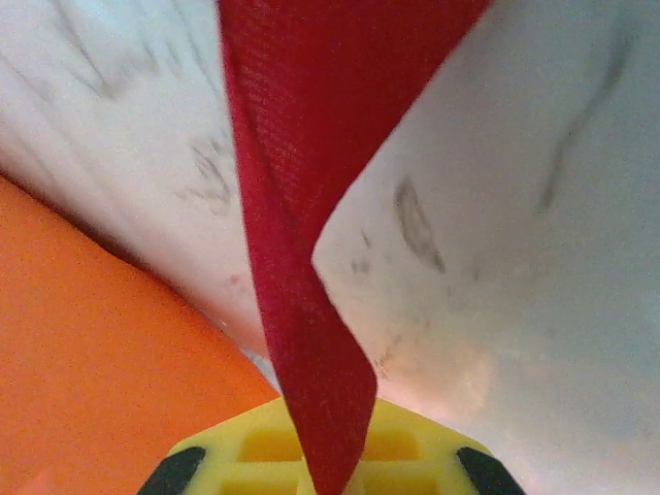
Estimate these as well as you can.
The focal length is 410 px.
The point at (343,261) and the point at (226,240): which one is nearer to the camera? the point at (343,261)
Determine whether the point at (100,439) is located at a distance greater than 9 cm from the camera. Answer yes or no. yes
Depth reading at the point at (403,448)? 7.2 cm
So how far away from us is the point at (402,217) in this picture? 4.9 cm
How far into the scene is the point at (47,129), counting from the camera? 10.2 cm
